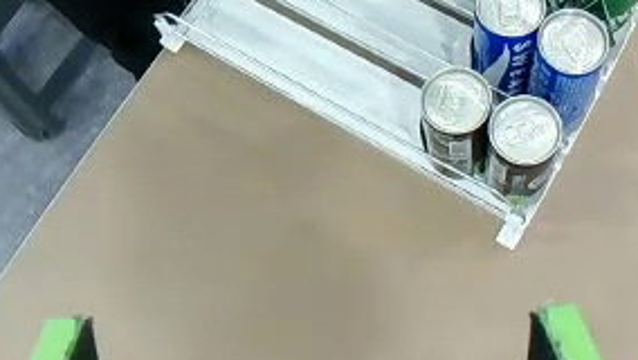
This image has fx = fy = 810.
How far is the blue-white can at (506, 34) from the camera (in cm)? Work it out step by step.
Real size ~ 4.6 cm
Endpoints: (475, 28), (536, 41)
Size in pixels = sqrt((536 - 475)**2 + (41 - 28)**2) = 62 px
Distance = focal length * real size / size in pixels = 810 * 4.6 / 62 = 60.1 cm
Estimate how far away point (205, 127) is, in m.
0.73
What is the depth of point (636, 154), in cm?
65.6
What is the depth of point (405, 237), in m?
0.66
